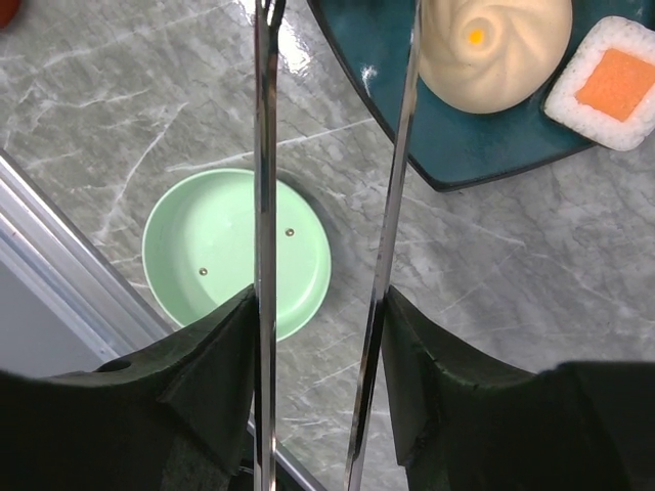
Measured from the camera, the closer of the spot at pixel (166, 181) and the spot at pixel (346, 162) is the spot at pixel (346, 162).
Along the camera's viewing axis, the spot at pixel (251, 91) is 22.6 centimeters out.
Along the camera's viewing axis, the spot at pixel (451, 207) is 22.7 centimeters out.
Out of the spot at pixel (316, 255) and the spot at pixel (484, 58), closest to the camera is the spot at pixel (484, 58).
In this image, the depth of the spot at pixel (129, 239) is roughly 29.9 centimeters.
The distance separating the spot at pixel (316, 255) and the spot at pixel (451, 207) is roughly 8.6 centimeters.
The spot at pixel (166, 181) and the spot at pixel (251, 91) sit about 8.9 centimeters from each other.
